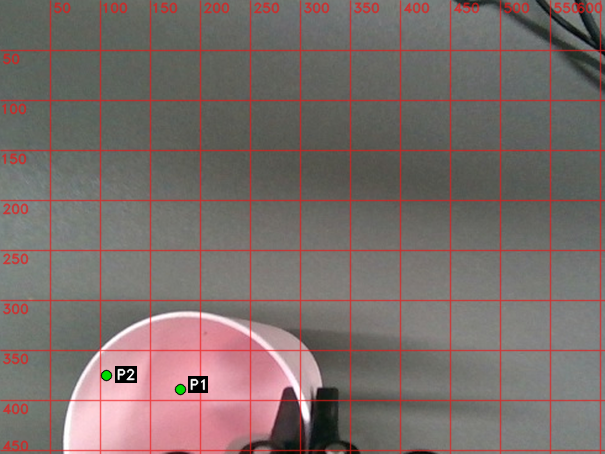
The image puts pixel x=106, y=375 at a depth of 15 centimetres.
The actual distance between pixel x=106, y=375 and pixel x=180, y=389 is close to 4 centimetres.
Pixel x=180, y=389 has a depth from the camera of 19 centimetres.
